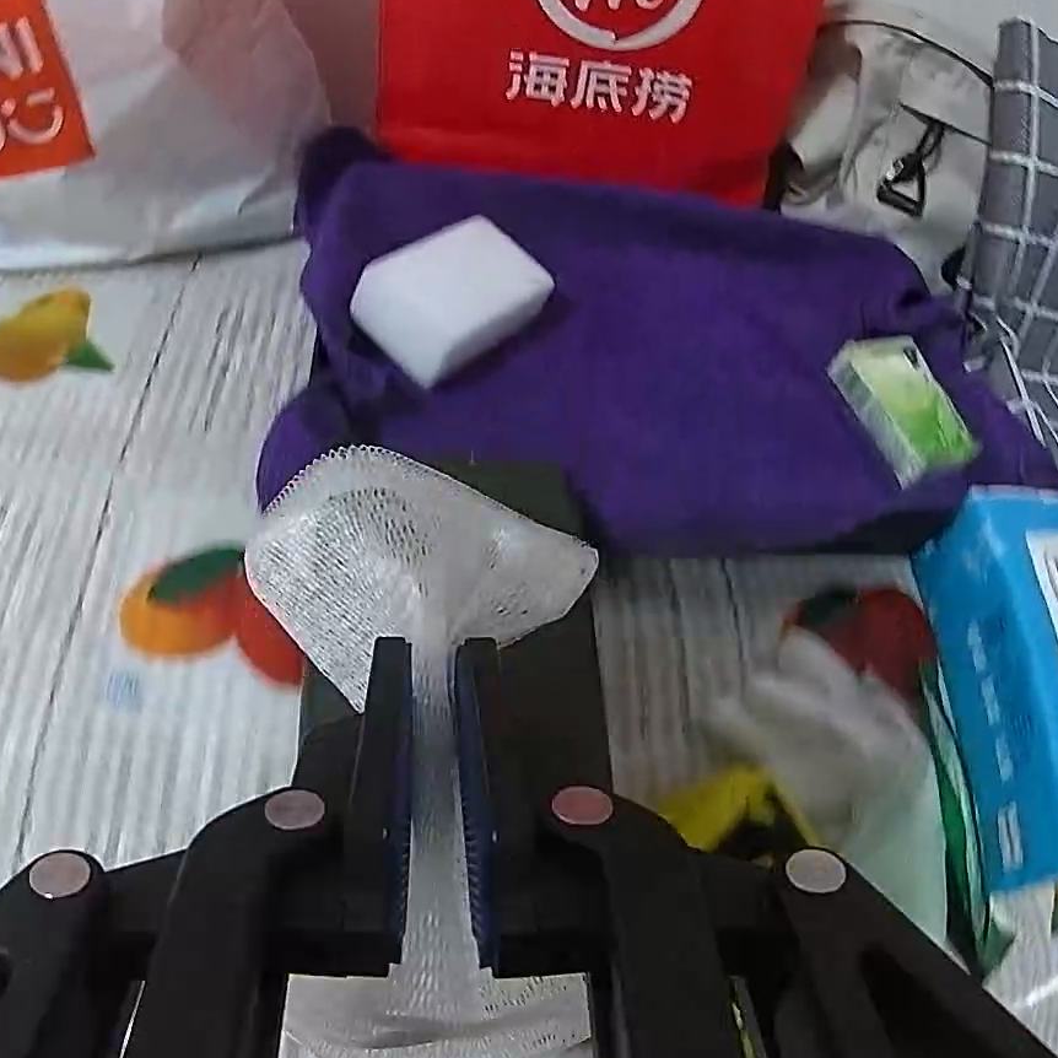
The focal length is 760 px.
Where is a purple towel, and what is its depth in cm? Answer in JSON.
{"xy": [670, 377], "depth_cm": 34.0}
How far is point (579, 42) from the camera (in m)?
0.325
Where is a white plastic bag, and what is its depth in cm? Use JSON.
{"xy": [84, 77], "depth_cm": 25.2}
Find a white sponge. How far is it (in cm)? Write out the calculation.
Location: (438, 300)
Endpoints: (415, 242), (486, 350)
Apparent size = √((486 - 415)² + (350 - 242)²) = 129 px
Real size ≈ 5.6 cm
Distance = focal length × real size / apparent size = 760 × 5.6 / 129 = 33.0 cm
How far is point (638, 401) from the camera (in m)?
0.328
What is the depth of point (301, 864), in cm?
7.0
